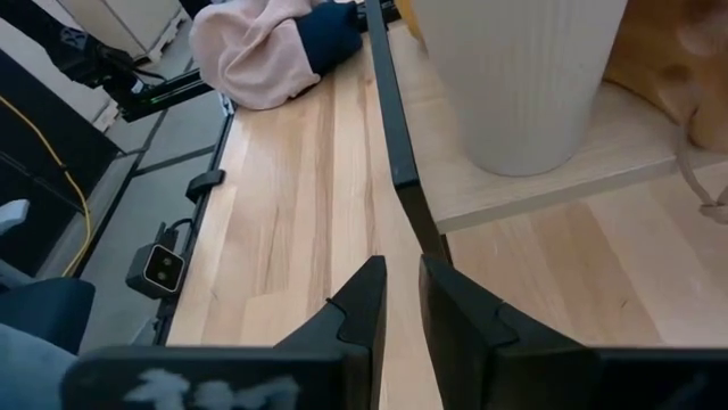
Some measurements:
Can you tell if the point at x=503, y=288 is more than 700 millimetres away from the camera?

no

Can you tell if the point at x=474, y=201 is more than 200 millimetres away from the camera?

no

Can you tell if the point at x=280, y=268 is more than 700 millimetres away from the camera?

no

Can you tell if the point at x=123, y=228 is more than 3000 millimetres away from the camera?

no

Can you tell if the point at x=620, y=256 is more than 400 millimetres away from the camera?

no

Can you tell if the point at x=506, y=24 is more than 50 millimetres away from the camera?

yes

